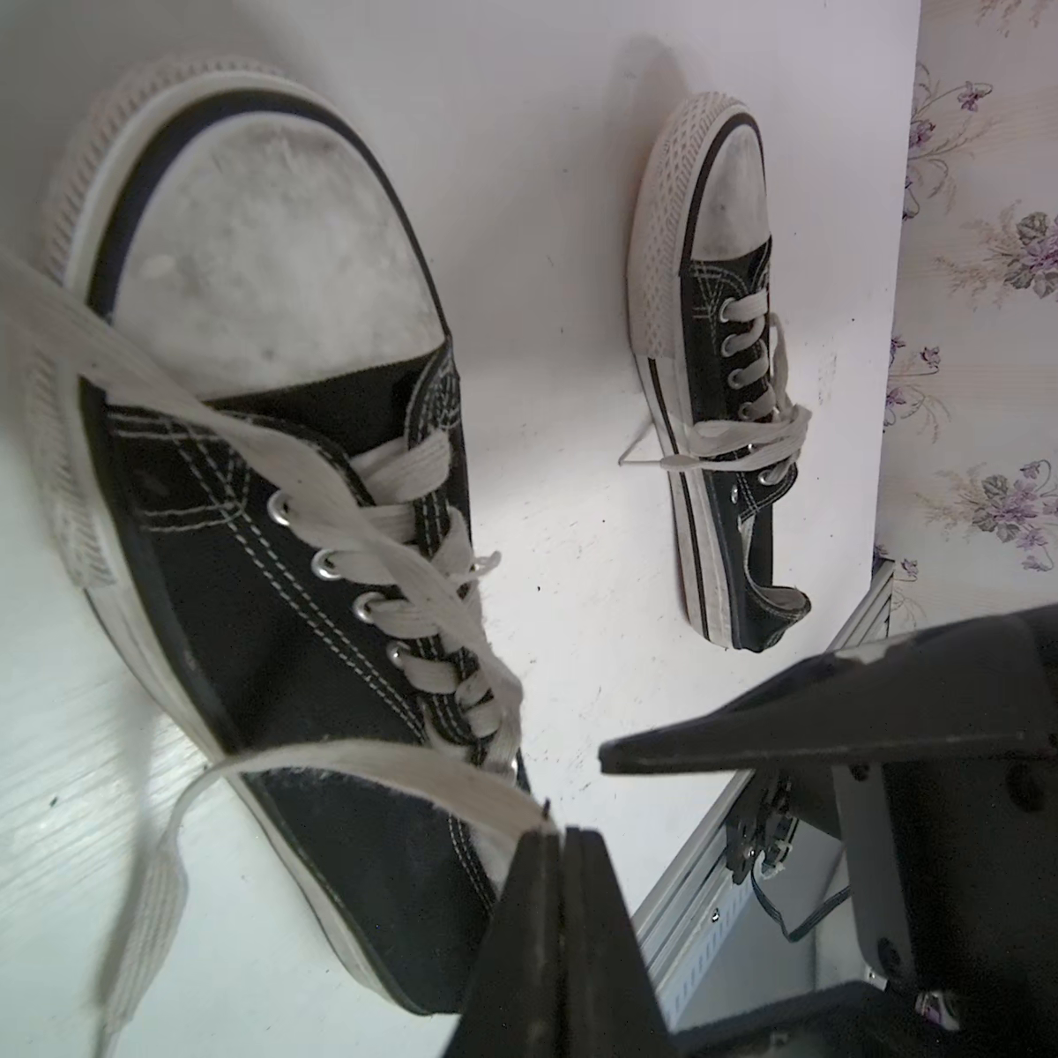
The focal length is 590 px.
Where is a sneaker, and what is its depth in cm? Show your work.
Pixel: (729, 424)
Edge pixels: (677, 111), (764, 649)
Size in the image = √((764 - 677)² + (649 - 111)²) = 545 px
Actual size ≈ 24.6 cm
Distance from the camera = focal length · actual size / size in the image = 590 · 24.6 / 545 = 26.6 cm
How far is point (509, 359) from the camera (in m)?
0.208
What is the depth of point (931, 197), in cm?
57.9
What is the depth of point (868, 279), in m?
0.474
